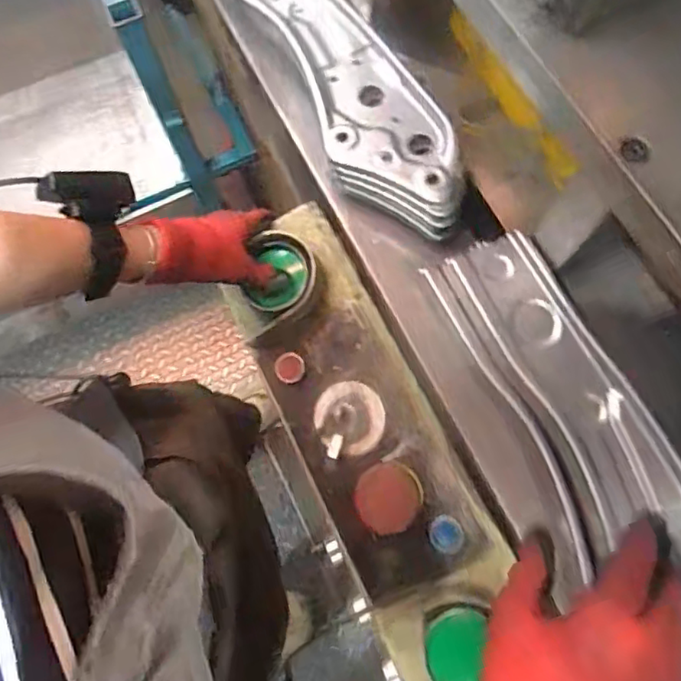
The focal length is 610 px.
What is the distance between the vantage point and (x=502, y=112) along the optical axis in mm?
594

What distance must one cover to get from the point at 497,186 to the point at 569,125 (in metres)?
0.097

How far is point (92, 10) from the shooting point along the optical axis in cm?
118.5

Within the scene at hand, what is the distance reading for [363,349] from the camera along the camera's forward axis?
613mm

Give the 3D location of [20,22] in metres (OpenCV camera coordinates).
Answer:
(-0.672, -0.666, 1.211)

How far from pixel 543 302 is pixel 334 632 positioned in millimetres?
910

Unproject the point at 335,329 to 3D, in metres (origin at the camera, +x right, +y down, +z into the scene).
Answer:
(-0.005, -0.013, 0.621)

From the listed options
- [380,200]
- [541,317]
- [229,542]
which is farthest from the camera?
[380,200]

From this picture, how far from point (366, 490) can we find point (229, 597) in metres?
0.217

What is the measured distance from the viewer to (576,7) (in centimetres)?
40.1

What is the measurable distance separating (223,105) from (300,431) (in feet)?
2.801

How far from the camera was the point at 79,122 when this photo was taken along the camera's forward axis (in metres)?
1.184

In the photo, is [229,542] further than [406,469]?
No

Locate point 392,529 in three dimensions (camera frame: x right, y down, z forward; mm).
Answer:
(46, 163, 564)

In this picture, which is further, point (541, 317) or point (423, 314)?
point (423, 314)

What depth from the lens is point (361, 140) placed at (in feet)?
1.892

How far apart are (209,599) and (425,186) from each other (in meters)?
0.380

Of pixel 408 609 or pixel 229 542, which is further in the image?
pixel 408 609

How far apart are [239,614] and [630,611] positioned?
21.3 centimetres

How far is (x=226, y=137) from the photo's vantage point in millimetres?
1293

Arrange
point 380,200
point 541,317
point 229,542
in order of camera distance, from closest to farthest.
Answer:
point 229,542, point 541,317, point 380,200

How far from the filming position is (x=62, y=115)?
118.5 centimetres

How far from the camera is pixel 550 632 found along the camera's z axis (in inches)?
13.78
